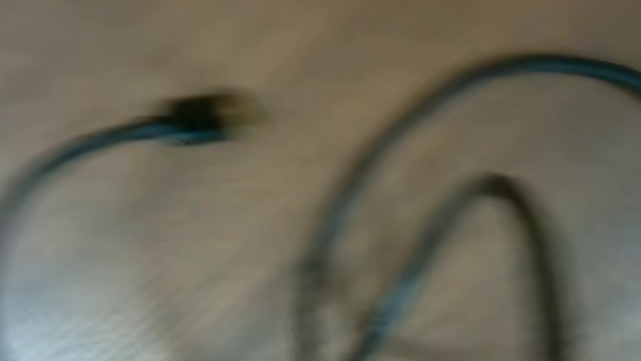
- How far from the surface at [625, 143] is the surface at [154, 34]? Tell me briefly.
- Approximately 16.4 cm.
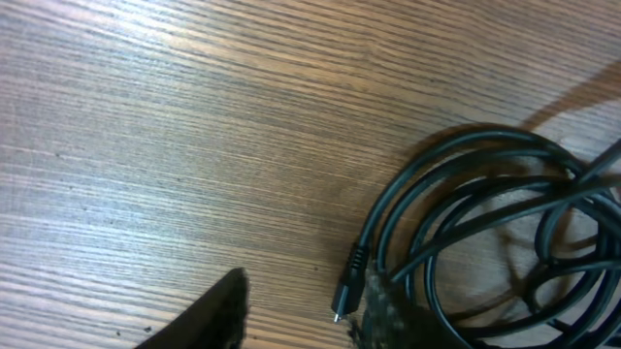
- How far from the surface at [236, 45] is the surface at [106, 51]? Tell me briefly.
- Approximately 5.5 cm.
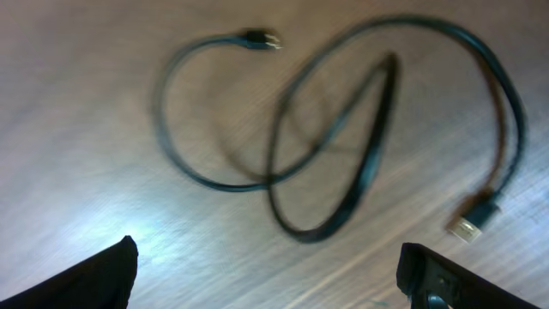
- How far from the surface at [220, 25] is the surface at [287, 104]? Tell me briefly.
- Approximately 8.3 cm.
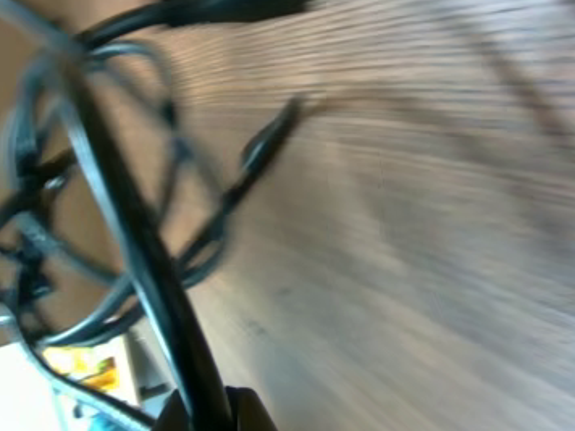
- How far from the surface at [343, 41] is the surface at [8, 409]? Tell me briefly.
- Approximately 286.0 cm.
